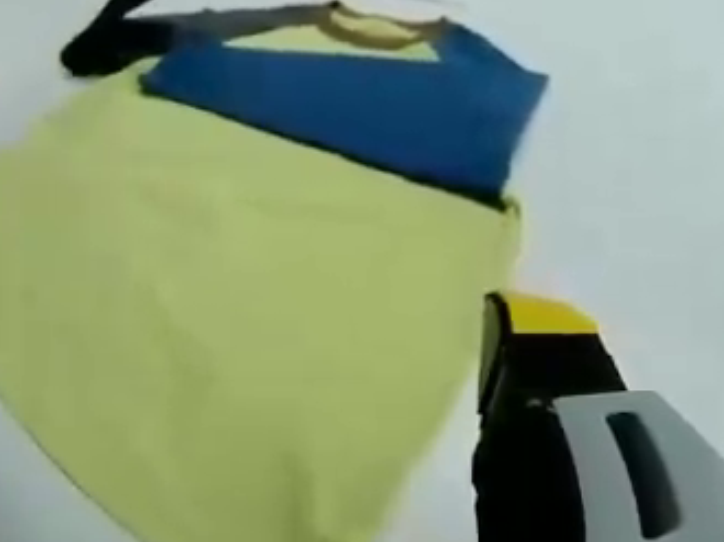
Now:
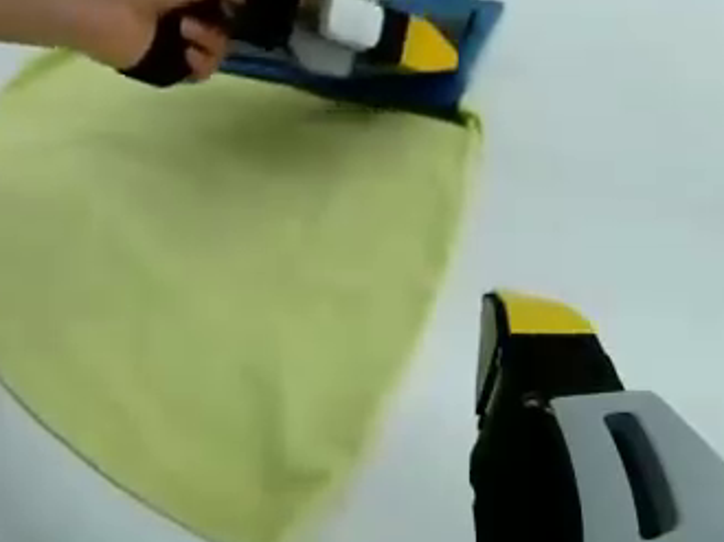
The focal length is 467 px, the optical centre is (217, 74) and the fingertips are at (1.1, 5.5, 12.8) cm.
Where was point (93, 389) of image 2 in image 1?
[118, 442]
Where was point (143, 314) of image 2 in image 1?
[169, 370]
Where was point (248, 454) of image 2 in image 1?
[272, 514]
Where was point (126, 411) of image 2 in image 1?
[150, 466]
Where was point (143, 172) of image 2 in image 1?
[175, 224]
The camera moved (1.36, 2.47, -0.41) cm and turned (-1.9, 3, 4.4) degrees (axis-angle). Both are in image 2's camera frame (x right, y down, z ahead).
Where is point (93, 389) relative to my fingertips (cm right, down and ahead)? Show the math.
In image 1: (118, 442)
Lens distortion: too large to triangulate
Depth by eye ~ 16.0 cm
Right of the camera ~ -5.3 cm
Down from the camera ~ 13.4 cm
Offset = (right, down, depth) - fingertips = (-5.3, 13.4, 16.0) - (1.1, 5.5, 12.8) = (-6.4, 7.9, 3.2) cm
Between the fingers? no
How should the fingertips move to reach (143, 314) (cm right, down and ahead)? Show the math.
In image 1: (169, 370)
Lens distortion: too large to triangulate
Depth by eye ~ 18.7 cm
Right of the camera ~ -3.3 cm
Down from the camera ~ 10.7 cm
Offset = (right, down, depth) - fingertips = (-3.3, 10.7, 18.7) - (1.1, 5.5, 12.8) = (-4.4, 5.2, 5.9) cm
Between the fingers? no
